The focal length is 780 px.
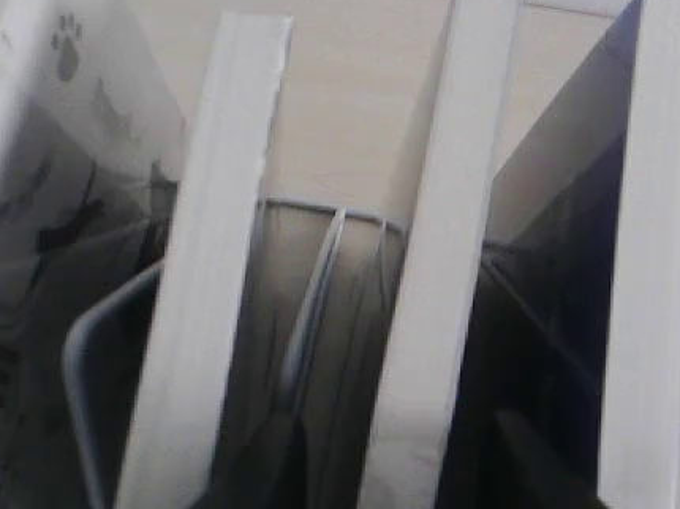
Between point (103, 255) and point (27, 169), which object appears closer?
point (27, 169)

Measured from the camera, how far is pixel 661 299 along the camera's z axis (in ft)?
0.385

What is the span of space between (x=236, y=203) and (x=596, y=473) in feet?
0.219

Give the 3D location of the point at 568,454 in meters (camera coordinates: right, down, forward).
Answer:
(0.037, 0.032, 0.123)

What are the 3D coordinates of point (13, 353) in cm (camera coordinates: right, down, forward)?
(-6.0, 1.8, 15.0)

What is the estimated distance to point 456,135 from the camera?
0.122 metres

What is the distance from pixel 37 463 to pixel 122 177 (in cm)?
6.5

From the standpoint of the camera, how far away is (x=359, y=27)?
0.361 m

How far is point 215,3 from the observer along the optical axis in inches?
14.33

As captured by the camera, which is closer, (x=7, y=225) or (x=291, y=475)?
(x=291, y=475)

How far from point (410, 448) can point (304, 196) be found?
23.9cm

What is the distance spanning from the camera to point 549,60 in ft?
1.176

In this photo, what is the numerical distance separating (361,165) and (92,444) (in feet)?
0.685

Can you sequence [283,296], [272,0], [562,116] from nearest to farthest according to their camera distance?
[562,116]
[283,296]
[272,0]

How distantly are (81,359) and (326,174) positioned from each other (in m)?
0.210

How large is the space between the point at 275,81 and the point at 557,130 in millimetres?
73

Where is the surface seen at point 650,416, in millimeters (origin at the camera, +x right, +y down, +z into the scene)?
(46, 24, 112)

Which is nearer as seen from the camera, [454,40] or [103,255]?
[454,40]

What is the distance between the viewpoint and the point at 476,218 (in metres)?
0.117

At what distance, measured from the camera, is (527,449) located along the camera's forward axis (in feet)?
0.333

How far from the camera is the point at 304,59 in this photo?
14.05 inches

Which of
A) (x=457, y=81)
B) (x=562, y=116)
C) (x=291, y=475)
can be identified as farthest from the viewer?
(x=562, y=116)

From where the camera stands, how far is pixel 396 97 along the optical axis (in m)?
0.352
